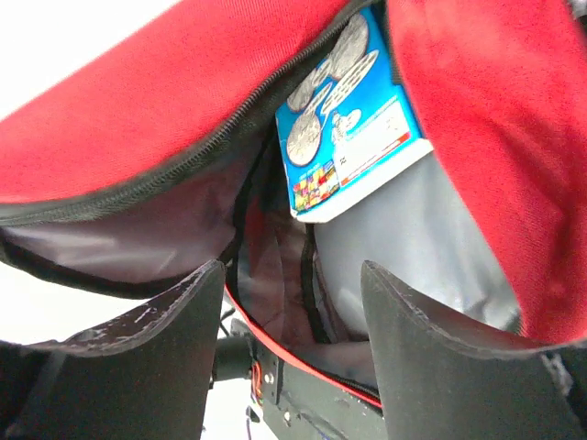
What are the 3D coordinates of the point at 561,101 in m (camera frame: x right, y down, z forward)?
(0.122, -0.056, 0.163)

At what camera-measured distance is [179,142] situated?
8.37 inches

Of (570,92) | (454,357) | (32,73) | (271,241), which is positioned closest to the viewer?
(454,357)

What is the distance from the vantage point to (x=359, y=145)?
248 mm

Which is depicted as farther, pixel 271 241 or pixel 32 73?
pixel 32 73

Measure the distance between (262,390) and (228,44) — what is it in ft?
1.48

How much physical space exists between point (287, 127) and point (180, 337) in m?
0.24

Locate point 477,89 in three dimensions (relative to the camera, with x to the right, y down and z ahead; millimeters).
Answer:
(94, -70, 185)

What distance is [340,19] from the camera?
0.22 meters

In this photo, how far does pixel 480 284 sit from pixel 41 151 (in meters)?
0.27

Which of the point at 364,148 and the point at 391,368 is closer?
the point at 391,368

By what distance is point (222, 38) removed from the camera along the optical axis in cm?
19.4

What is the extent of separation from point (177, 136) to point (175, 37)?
2.08 inches

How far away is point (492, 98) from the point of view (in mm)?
181

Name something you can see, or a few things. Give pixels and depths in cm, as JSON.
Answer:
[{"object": "student bag", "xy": [477, 137], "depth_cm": 18.5}, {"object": "blue printed card", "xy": [353, 119], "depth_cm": 25.3}]

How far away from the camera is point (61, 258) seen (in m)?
0.26

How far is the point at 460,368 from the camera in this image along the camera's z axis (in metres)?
0.06

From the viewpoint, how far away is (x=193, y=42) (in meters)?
0.19
